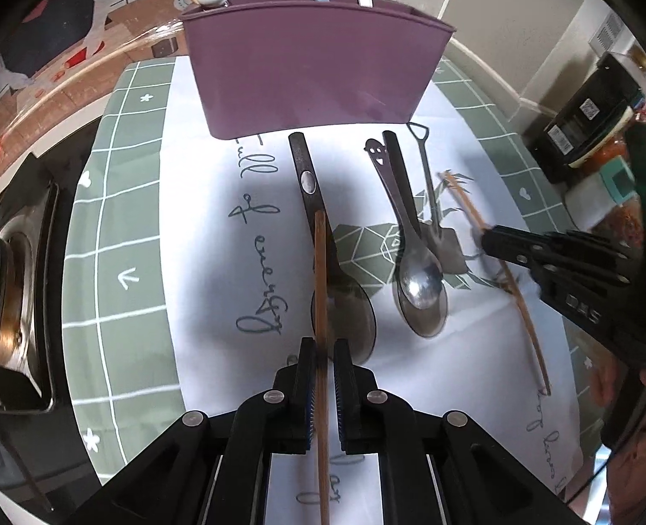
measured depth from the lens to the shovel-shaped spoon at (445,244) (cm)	17.2
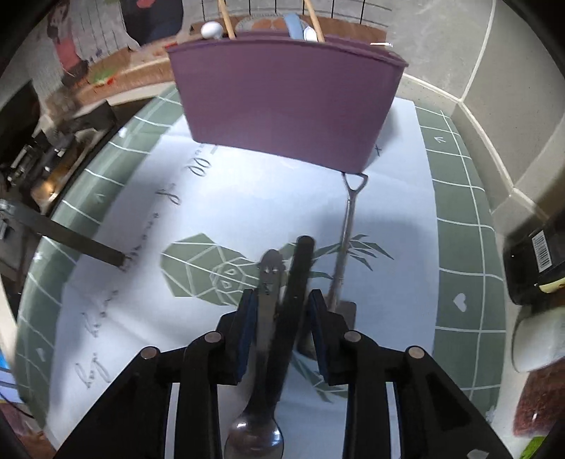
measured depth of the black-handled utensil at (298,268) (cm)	14.1
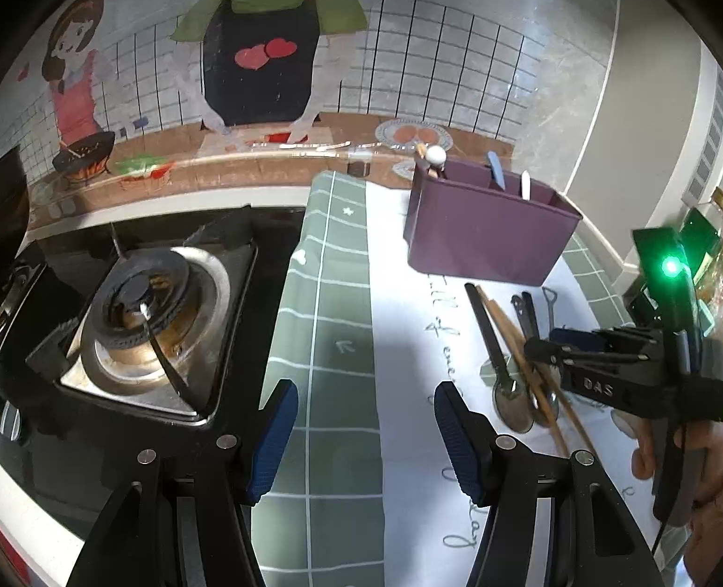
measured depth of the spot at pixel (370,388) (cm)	20.5
